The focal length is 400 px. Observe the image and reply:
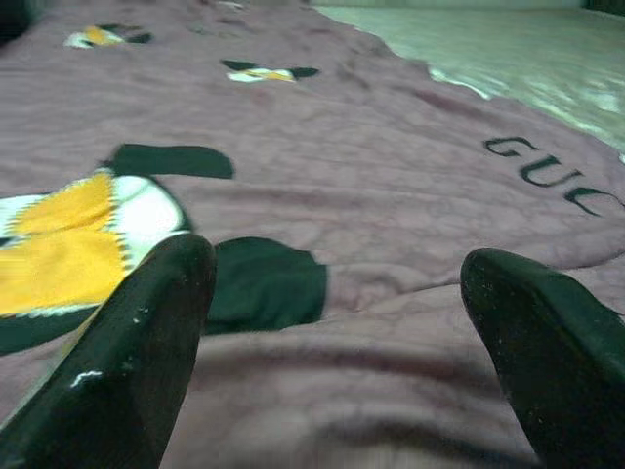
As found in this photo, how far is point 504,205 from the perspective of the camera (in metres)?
0.29

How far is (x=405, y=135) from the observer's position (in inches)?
15.01

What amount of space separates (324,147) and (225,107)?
142 millimetres

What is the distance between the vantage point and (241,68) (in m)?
0.57

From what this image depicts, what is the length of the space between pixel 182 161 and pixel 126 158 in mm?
46

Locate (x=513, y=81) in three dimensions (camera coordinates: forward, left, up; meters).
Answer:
(0.650, -0.323, 0.249)

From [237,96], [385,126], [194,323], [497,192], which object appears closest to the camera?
[194,323]

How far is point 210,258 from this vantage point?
0.10m

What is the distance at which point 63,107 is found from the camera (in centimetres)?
42.3

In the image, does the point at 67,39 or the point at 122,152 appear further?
the point at 67,39

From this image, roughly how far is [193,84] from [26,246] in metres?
0.34

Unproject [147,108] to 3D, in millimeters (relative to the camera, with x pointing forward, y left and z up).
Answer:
(424, 178, 133)

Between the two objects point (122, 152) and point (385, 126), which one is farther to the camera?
point (385, 126)

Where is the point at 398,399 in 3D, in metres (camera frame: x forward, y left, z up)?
(0.123, -0.026, -0.051)

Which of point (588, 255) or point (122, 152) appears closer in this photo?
point (588, 255)

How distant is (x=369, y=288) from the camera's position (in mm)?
192

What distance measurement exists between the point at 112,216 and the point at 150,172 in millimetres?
61

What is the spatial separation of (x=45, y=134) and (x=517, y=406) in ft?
1.38

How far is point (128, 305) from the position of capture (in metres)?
0.07

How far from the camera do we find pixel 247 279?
20.1 centimetres

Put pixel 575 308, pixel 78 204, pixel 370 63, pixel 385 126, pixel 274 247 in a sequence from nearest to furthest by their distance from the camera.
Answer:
pixel 575 308
pixel 274 247
pixel 78 204
pixel 385 126
pixel 370 63

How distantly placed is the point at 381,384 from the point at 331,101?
0.38 m

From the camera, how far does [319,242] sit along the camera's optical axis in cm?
22.9
